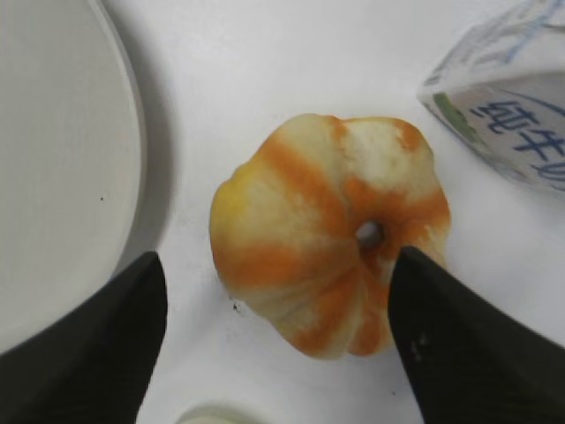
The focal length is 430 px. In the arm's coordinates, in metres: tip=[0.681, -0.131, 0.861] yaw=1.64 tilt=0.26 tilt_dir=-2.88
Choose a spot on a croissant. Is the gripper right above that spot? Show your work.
Croissant: pixel (327, 231)
Spot straight below the gripper: (282, 260)
Gap right in the picture ≈ 0.016 m
Gap up in the picture ≈ 0.009 m
Picture right, in the arm's axes = (cos(yaw), sin(yaw)) = (cos(1.64), sin(1.64)) = (-0.069, 0.998)
Picture up, in the arm's axes = (-sin(yaw), cos(yaw)) = (-0.998, -0.069)
Move = gap right * picture right + gap up * picture up = 0.016 * (-0.069, 0.998) + 0.009 * (-0.998, -0.069) = (-0.010, 0.015) m
Target = tip + move = (0.681, -0.131) + (-0.010, 0.015) = (0.671, -0.116) m
Length of the move = sqrt((-0.010)^2 + 0.015^2) = 0.018 m
Lined up (within 0.02 m)? 0.018 < 0.02, so yes
